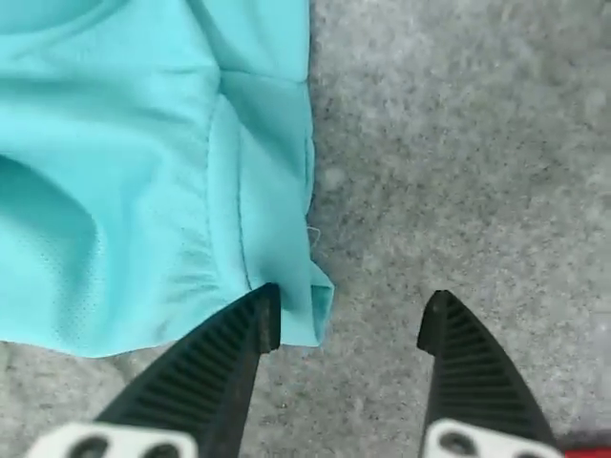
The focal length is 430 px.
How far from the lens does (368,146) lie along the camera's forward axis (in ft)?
0.493

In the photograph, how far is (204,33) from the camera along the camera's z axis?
0.130 metres

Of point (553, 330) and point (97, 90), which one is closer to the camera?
point (97, 90)

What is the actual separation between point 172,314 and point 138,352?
1.34 inches

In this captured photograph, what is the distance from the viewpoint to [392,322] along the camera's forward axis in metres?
0.175

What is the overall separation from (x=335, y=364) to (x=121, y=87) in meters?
0.130

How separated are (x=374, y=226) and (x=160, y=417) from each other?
10.2 centimetres

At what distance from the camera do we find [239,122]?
0.134m

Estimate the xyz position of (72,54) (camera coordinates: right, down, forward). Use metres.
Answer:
(-0.074, -0.053, 0.131)

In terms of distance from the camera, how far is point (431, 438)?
7.3cm

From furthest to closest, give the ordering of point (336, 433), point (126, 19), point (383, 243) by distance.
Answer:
point (336, 433), point (383, 243), point (126, 19)

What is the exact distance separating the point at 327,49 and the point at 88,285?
0.111 m

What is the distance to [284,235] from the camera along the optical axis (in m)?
0.141

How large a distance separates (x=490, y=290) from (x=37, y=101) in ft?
0.566

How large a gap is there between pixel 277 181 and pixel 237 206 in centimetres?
1.5

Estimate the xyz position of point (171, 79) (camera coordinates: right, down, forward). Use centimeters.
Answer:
(-4.4, -4.6, 13.3)

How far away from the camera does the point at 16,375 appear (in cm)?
17.3

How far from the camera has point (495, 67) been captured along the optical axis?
14.4 centimetres

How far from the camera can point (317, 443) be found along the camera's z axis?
194mm

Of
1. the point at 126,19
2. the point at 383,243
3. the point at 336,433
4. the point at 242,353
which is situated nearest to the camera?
the point at 242,353

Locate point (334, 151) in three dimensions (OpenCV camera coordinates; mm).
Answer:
(7, -27, 150)

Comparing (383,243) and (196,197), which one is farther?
(383,243)
